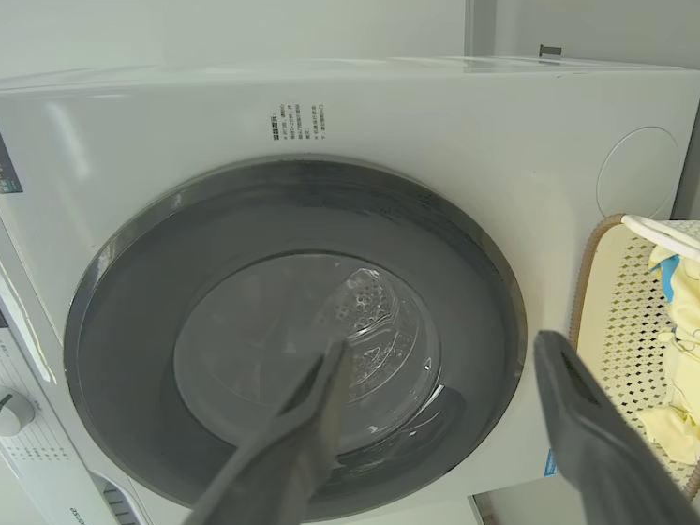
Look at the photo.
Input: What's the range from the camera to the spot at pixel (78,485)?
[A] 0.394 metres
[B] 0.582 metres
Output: [B] 0.582 metres
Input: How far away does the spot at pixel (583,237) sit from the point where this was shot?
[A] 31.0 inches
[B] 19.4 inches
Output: [B] 19.4 inches
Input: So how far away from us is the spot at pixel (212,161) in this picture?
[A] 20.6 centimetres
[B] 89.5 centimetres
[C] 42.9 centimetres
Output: [C] 42.9 centimetres
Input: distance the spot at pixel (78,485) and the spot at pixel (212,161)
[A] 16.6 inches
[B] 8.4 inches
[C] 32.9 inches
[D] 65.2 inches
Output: [A] 16.6 inches
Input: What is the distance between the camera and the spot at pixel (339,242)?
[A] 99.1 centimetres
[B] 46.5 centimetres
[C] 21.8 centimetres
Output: [B] 46.5 centimetres
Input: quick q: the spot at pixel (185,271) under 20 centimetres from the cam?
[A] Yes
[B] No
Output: [B] No
